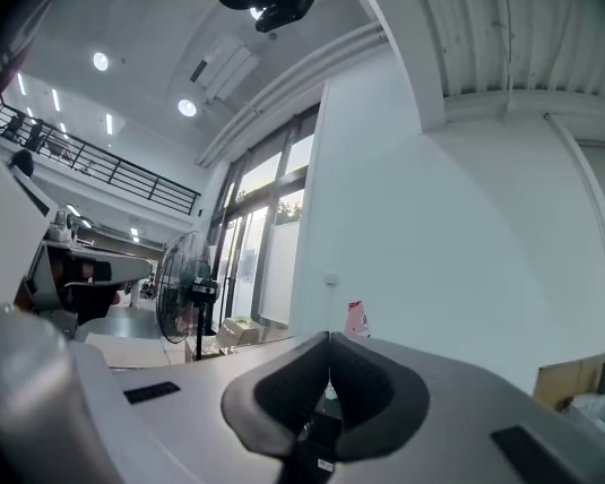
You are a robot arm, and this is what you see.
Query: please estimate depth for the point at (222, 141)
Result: Around 428.8 cm.
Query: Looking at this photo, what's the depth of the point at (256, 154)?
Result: 401.1 cm from the camera.
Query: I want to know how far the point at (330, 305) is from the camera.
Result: It's 121.5 cm away.
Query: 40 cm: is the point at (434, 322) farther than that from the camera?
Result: Yes
